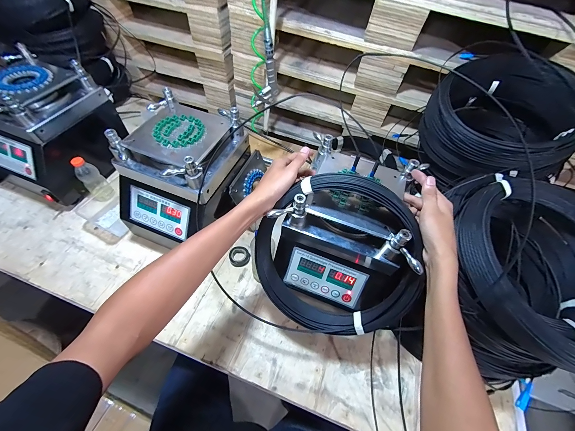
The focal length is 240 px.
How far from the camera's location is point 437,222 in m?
0.369

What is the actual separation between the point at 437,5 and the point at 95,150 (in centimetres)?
102.7

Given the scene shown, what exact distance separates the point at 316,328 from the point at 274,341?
140mm

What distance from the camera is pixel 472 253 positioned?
391 mm

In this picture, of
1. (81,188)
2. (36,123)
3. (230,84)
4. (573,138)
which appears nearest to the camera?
(573,138)

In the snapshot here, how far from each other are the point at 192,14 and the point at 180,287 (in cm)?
93.1

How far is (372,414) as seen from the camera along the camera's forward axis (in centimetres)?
48.5

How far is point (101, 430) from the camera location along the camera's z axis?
556mm

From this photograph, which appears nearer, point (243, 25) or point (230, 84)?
point (243, 25)

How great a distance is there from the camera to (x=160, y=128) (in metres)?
0.523

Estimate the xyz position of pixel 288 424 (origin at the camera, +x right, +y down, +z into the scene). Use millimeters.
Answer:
(1, 488, 571)

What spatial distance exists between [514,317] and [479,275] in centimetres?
6.7

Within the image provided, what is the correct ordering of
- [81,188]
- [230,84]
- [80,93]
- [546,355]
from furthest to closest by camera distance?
[230,84]
[81,188]
[80,93]
[546,355]

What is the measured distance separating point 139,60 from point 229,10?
59.5cm

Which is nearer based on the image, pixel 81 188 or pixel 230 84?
pixel 81 188

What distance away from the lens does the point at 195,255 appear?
0.347 m

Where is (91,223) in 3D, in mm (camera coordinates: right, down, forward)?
(-553, 21, 689)

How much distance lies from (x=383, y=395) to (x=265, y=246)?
0.401m

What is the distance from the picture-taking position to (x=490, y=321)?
14.78 inches

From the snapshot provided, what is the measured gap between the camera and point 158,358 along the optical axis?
4.031 feet

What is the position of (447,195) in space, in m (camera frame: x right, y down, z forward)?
(0.313, -0.039, 0.476)

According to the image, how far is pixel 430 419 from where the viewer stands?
289 mm
